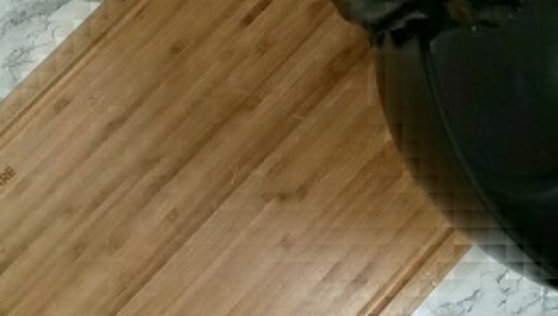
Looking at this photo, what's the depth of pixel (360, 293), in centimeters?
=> 43.3
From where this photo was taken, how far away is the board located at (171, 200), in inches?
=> 17.5
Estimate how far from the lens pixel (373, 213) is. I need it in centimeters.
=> 44.0
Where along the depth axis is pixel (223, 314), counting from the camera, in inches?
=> 17.0
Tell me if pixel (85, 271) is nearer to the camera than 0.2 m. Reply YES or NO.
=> NO
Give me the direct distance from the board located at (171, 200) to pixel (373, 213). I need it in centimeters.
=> 13.4
